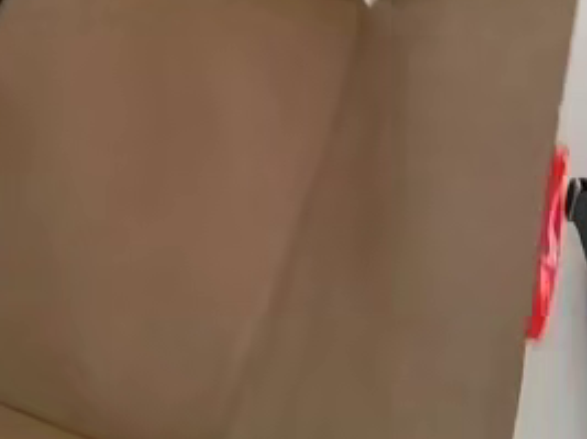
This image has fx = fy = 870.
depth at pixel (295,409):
0.226 m
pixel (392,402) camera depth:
0.210 m
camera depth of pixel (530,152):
0.229 m
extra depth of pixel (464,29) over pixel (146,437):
0.051 m
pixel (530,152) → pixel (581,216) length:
0.128 m
